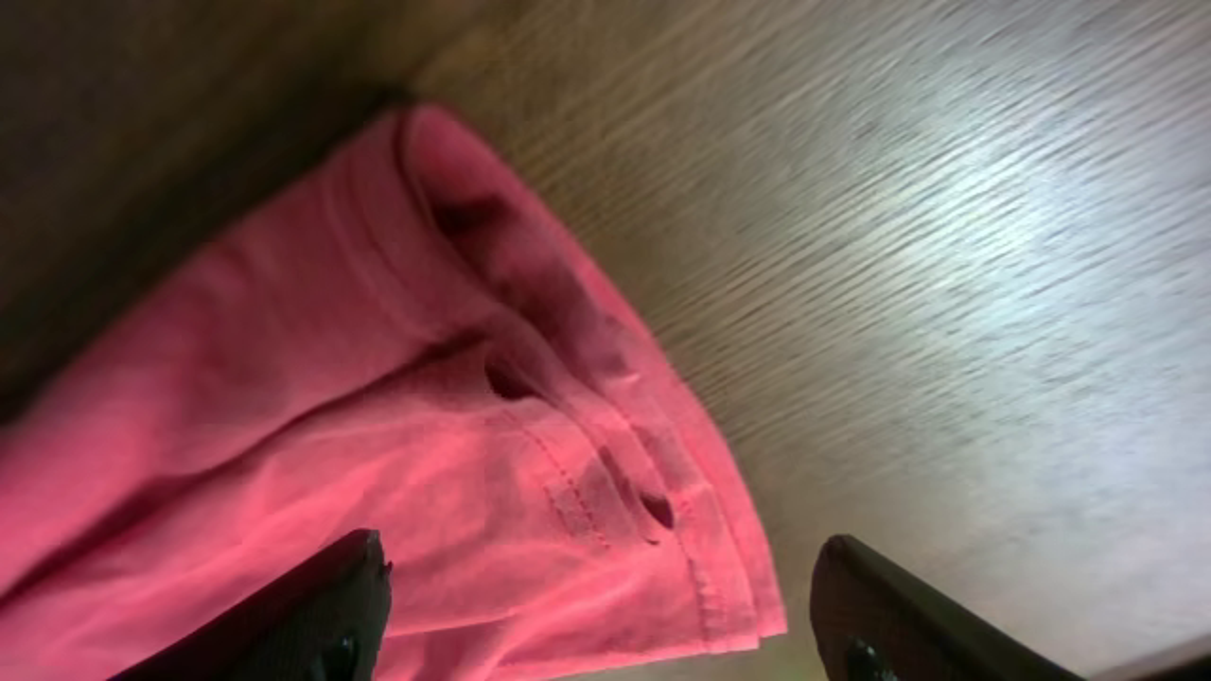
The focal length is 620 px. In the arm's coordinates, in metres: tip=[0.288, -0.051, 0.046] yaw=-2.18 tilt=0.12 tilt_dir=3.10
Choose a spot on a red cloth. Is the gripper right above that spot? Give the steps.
Red cloth: pixel (388, 371)
Going straight down, the gripper lands at: (585, 370)
Error right in the picture ≈ -0.044 m
Error up in the picture ≈ 0.001 m
Picture right, in the arm's axes = (cos(yaw), sin(yaw)) = (cos(-2.18), sin(-2.18)) = (-0.572, -0.820)
Picture up, in the arm's axes = (-sin(yaw), cos(yaw)) = (0.820, -0.572)
Move = error right × picture right + error up × picture up = -0.044 × (-0.572, -0.820) + 0.001 × (0.820, -0.572) = (0.026, 0.036) m
Target = tip + move = (0.288, -0.051) + (0.026, 0.036) = (0.314, -0.015) m
Length of the move = √(0.026² + 0.036²) = 0.044 m
Lined up (within 0.02 m)? 0.044 ≥ 0.02, so no
